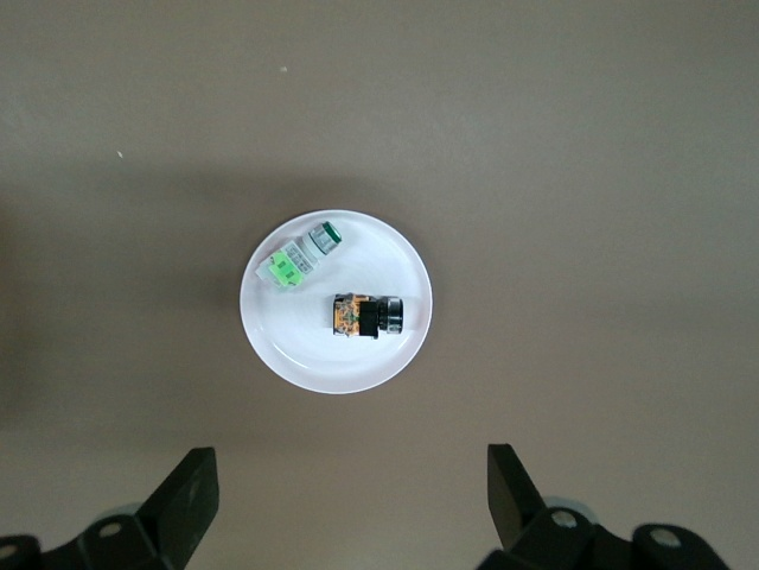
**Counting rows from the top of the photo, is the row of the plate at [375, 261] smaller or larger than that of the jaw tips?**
smaller

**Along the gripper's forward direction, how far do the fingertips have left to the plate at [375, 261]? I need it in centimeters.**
29.3 centimeters

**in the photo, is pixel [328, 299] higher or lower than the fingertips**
higher

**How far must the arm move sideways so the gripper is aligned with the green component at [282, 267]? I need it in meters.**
left by 0.077 meters

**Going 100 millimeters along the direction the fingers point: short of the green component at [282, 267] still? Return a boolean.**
true

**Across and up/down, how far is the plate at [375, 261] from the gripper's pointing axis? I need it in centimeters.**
right by 0.7 centimeters and up by 5.1 centimeters

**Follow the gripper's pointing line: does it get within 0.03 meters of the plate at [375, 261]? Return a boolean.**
false

